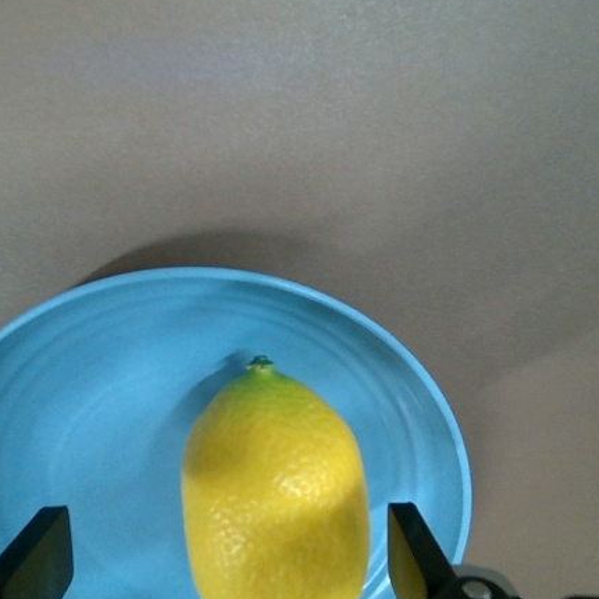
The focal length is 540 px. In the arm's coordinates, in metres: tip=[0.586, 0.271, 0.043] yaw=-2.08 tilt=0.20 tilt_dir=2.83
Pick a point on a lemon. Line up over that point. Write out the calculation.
Lemon: at (275, 502)
Going straight down, the gripper lands at: (230, 512)
Error right in the picture ≈ 0.013 m
Error up in the picture ≈ 0.007 m
Picture right, in the arm's axes = (cos(yaw), sin(yaw)) = (cos(-2.08), sin(-2.08)) = (-0.487, -0.873)
Picture up, in the arm's axes = (-sin(yaw), cos(yaw)) = (0.873, -0.487)
Move = error right * picture right + error up * picture up = 0.013 * (-0.487, -0.873) + 0.007 * (0.873, -0.487) = (0.000, -0.015) m
Target = tip + move = (0.586, 0.271) + (0.000, -0.015) = (0.586, 0.256) m
Distance to move = sqrt(0.000^2 + (-0.015)^2) = 0.015 m
Already lined up (within 0.02 m)? 0.015 < 0.02, so yes
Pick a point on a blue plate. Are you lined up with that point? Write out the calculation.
Blue plate: at (27, 427)
Going straight down, the gripper lands at: (230, 512)
Error right in the picture ≈ -0.077 m
Error up in the picture ≈ 0.005 m
Picture right, in the arm's axes = (cos(yaw), sin(yaw)) = (cos(-2.08), sin(-2.08)) = (-0.487, -0.873)
Picture up, in the arm's axes = (-sin(yaw), cos(yaw)) = (0.873, -0.487)
Move = error right * picture right + error up * picture up = -0.077 * (-0.487, -0.873) + 0.005 * (0.873, -0.487) = (0.042, 0.065) m
Target = tip + move = (0.586, 0.271) + (0.042, 0.065) = (0.628, 0.336) m
Distance to move = sqrt(0.042^2 + 0.065^2) = 0.077 m
Lined up (within 0.02 m)? 0.077 >= 0.02, so no
